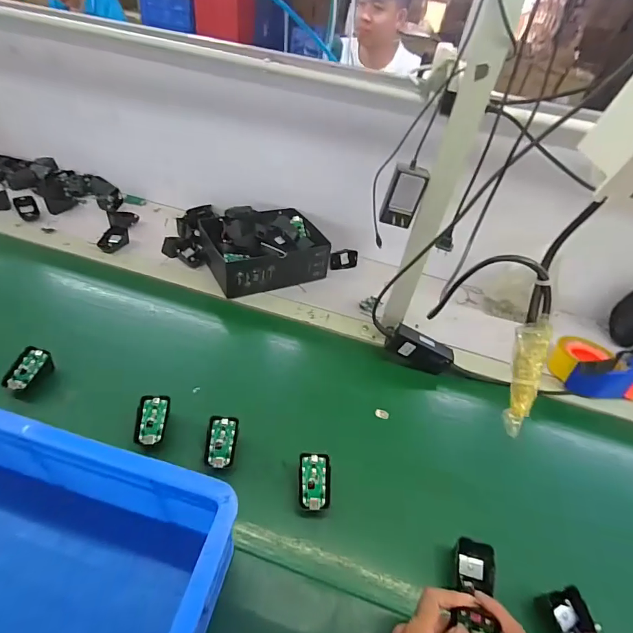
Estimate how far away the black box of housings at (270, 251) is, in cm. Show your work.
Opposite edges: (202, 251), (331, 251)
Real size ≈ 28.9 cm
Size in pixels = 331 - 202 = 129 px
Focal length ≈ 380 px
Depth = focal length × real size / size in pixels = 380 × 28.9 / 129 = 85.1 cm
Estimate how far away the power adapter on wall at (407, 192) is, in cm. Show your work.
Opposite edges: (414, 163), (391, 225)
Real size ≈ 9.6 cm
Size in pixels = √((414 - 391)² + (225 - 163)²) = 66 px
Depth = focal length × real size / size in pixels = 380 × 9.6 / 66 = 55.3 cm
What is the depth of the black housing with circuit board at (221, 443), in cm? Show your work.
Opposite edges: (225, 416), (217, 471)
Real size ≈ 7.7 cm
Size in pixels = √((225 - 217)² + (471 - 416)²) = 56 px
Depth = focal length × real size / size in pixels = 380 × 7.7 / 56 = 52.2 cm
